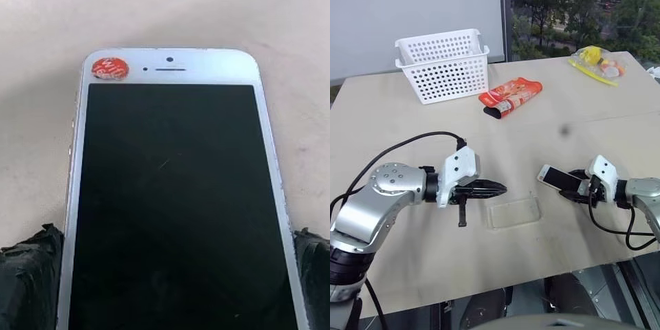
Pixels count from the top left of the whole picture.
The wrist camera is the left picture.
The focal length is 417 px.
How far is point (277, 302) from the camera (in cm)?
9.1
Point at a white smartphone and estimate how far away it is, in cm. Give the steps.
Location: (176, 251)
Edge pixels: (61, 260), (295, 260)
Apparent span = 295 - 61 = 234 px
Real span: about 5.5 cm
Distance = focal length * real span / apparent span = 417 * 5.5 / 234 = 9.8 cm
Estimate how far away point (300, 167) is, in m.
0.119
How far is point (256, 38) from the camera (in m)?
0.146
